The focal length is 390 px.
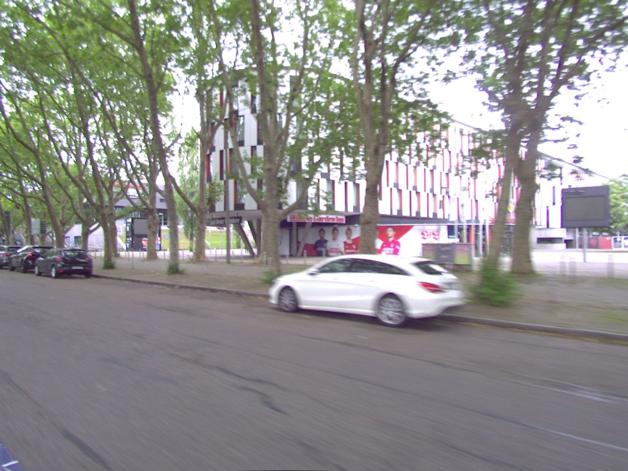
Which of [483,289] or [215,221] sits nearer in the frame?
[483,289]

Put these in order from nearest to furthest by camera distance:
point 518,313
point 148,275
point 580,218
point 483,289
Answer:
1. point 518,313
2. point 483,289
3. point 148,275
4. point 580,218

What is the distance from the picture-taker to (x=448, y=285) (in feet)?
25.3

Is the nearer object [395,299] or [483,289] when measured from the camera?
[395,299]

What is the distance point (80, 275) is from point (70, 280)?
44.0 inches

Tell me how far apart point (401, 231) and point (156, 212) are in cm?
2432

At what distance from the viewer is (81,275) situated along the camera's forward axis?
62.9ft

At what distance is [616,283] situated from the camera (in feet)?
45.8

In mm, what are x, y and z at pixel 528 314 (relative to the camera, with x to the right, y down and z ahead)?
(4643, 1675, 8843)

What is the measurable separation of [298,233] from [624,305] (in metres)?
37.9

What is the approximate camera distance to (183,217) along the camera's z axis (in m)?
69.0

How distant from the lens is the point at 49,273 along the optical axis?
737 inches

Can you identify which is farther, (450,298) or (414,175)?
(414,175)

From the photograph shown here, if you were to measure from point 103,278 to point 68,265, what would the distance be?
5.85ft

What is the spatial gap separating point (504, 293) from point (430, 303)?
3.57 meters

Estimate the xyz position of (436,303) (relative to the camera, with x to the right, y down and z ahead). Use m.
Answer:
(2.22, 1.21, 7.28)

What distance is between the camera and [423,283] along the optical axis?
747cm

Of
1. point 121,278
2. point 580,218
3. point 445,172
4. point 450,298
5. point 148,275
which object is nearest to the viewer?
point 450,298

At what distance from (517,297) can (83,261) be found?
18859mm

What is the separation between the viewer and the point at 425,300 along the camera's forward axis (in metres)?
7.36

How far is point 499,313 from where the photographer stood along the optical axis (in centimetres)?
919

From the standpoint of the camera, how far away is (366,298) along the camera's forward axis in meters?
8.00

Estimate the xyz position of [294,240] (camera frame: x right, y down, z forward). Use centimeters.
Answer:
(-222, 54, 4424)
